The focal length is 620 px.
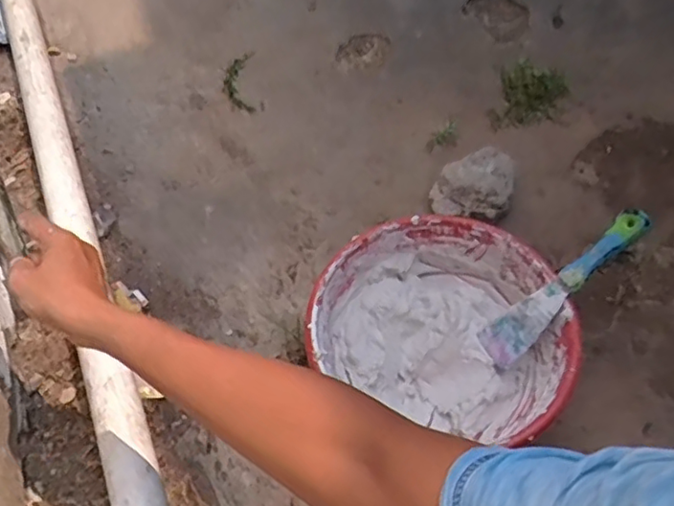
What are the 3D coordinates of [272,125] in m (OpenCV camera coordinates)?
(-0.092, -0.182, 0.882)

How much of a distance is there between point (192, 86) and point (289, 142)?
18.5 centimetres

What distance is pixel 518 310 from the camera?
2.088 feet

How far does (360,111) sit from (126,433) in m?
0.533

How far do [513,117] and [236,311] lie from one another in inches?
18.59

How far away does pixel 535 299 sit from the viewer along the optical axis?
631 mm

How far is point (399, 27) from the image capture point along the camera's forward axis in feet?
3.257

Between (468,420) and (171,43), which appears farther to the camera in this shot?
(171,43)

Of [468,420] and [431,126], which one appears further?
[431,126]

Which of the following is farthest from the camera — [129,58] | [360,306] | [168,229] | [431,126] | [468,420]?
[129,58]

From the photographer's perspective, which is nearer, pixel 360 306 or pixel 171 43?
pixel 360 306

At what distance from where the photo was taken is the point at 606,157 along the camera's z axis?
848 mm

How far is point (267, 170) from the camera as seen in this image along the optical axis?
84.6cm

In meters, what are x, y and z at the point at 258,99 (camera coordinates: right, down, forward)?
(-0.115, -0.226, 0.908)

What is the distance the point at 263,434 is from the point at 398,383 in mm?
301

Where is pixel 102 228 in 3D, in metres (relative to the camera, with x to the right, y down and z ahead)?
(-0.297, -0.031, 0.782)

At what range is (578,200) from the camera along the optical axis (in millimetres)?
827

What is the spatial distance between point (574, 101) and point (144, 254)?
24.83 inches

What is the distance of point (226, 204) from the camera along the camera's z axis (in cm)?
80.3

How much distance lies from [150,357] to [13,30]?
74.6 cm

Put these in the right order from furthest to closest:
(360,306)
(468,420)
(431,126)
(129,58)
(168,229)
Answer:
1. (129,58)
2. (431,126)
3. (168,229)
4. (360,306)
5. (468,420)

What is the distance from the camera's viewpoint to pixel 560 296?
0.611 metres

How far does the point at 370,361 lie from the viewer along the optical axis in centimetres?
65.5
